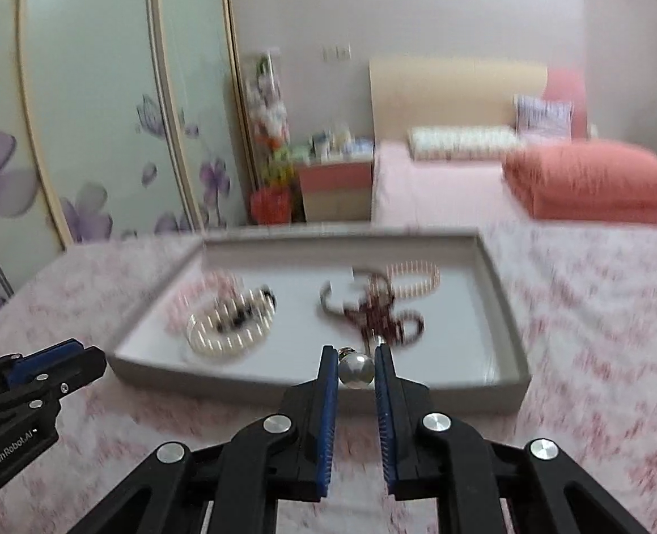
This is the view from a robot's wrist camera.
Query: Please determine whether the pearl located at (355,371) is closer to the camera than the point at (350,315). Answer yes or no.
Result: Yes
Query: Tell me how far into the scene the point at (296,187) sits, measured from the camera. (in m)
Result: Approximately 2.207 m
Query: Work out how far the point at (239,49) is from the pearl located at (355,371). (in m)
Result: Approximately 2.496 m
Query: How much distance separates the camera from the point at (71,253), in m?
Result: Approximately 0.571 m
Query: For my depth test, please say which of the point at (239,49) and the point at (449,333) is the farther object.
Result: The point at (239,49)
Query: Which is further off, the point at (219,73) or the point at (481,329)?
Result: The point at (219,73)
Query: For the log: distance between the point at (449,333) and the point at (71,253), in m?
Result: Approximately 0.696 m
